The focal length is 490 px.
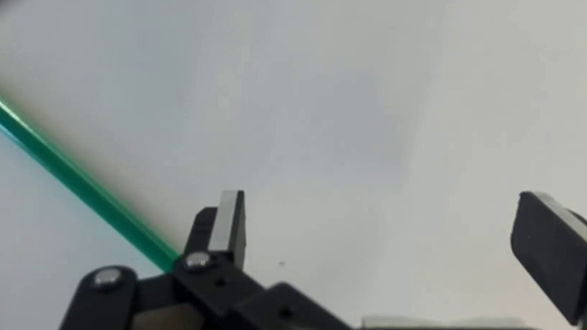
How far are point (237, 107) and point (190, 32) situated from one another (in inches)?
1.34

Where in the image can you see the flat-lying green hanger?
[61, 168]

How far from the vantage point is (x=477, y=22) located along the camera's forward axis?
19.2 cm

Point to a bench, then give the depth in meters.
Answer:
(439,69), 0.193 meters

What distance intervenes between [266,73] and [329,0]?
0.037 metres

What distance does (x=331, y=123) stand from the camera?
19.4 centimetres

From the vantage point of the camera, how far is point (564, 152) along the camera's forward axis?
0.198 m

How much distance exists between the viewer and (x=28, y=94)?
190 mm

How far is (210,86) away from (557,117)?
13.7 centimetres

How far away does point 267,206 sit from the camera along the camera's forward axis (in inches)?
7.75

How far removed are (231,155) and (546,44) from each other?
5.13 inches

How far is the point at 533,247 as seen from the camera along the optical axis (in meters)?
0.150

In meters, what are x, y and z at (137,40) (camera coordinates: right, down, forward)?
(-0.061, -0.048, 0.189)

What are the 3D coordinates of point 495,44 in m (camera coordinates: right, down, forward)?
(0.078, -0.047, 0.193)

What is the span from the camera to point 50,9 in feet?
0.612

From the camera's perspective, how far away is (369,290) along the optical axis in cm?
20.1
